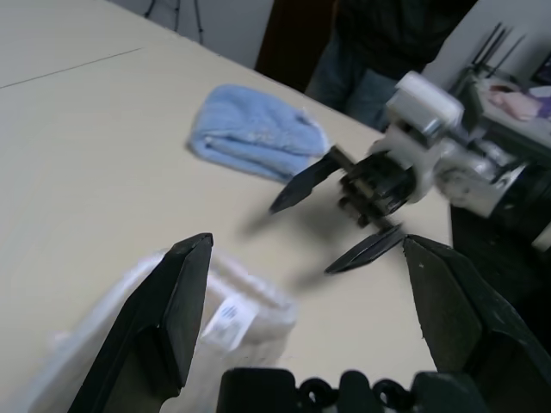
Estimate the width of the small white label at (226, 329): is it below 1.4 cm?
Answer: no
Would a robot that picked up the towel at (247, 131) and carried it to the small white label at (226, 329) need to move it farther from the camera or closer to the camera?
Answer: closer
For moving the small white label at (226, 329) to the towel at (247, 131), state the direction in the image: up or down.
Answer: up
